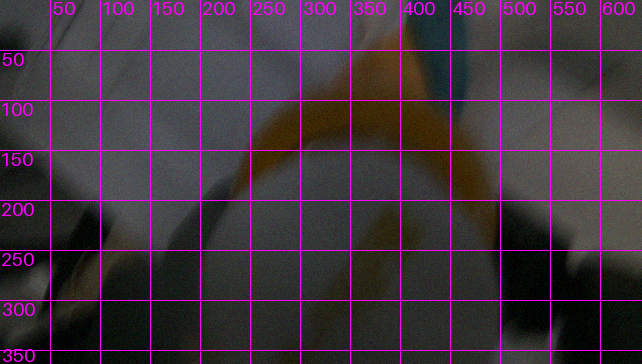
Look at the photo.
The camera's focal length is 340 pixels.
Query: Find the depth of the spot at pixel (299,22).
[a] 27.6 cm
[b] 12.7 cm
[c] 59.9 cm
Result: [a]
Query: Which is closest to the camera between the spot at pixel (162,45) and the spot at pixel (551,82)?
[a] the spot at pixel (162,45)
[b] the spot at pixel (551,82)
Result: [b]
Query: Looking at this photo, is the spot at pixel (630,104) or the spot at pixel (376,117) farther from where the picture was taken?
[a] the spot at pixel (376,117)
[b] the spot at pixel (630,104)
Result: [b]
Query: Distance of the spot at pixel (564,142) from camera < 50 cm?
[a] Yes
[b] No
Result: [a]
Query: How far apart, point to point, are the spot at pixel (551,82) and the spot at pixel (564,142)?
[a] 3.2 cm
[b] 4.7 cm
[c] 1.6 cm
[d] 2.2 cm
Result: [b]
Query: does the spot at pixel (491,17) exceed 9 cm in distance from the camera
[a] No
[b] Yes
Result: [b]
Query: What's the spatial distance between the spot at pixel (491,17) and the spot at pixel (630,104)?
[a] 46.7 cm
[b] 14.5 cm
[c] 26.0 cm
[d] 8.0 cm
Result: [b]
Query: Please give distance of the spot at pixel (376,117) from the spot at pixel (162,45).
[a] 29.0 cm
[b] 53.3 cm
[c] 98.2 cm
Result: [a]
